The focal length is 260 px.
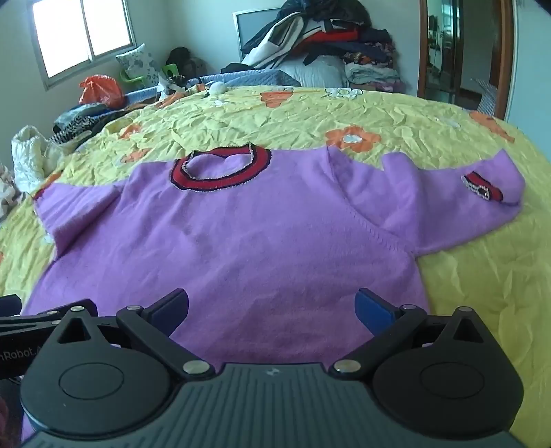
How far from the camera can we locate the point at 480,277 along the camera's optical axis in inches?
7.49

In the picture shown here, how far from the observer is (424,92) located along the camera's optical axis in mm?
1830

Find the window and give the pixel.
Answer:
[80,34]

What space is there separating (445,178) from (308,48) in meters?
1.825

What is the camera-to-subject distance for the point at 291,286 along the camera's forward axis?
0.222 metres

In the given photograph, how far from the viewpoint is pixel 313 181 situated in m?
0.322

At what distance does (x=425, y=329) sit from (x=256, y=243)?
7.95 inches

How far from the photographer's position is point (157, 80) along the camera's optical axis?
6.619 ft

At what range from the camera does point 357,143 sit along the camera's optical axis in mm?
396

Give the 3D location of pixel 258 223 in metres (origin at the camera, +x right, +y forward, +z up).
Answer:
(-0.016, 0.282, 0.009)

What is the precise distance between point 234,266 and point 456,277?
0.715 feet

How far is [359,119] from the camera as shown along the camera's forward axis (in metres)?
0.472

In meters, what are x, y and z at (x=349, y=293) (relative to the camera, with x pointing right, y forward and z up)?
(0.065, 0.208, -0.053)

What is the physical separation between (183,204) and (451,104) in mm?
731

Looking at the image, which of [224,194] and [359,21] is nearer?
[224,194]

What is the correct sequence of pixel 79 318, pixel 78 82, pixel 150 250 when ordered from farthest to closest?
pixel 78 82 → pixel 150 250 → pixel 79 318

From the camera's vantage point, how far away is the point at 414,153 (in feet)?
1.179

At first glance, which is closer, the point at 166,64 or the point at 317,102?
the point at 317,102
